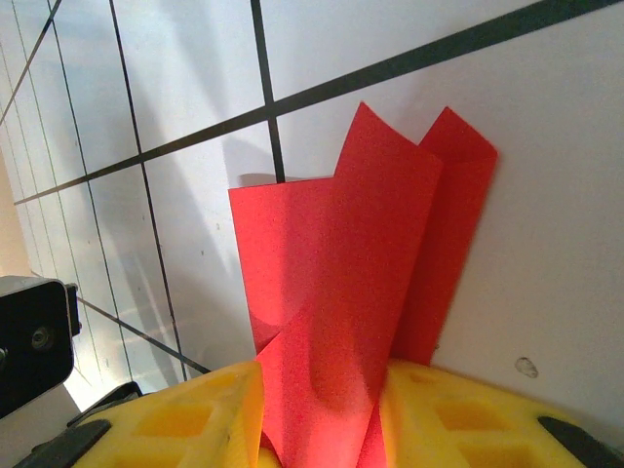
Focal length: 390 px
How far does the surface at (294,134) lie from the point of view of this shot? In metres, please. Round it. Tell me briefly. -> The estimated depth of the surface at (294,134) from the camera is 0.10 m.
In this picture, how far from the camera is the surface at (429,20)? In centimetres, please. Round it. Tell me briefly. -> The range from the camera to the surface at (429,20) is 7 cm.
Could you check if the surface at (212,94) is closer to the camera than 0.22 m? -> yes
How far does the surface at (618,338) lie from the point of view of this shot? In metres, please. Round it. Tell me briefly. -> The surface at (618,338) sits 0.06 m from the camera.
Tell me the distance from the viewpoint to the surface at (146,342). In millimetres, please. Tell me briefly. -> Along the camera's viewing axis, the surface at (146,342) is 231 mm out.
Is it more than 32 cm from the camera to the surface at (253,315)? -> no
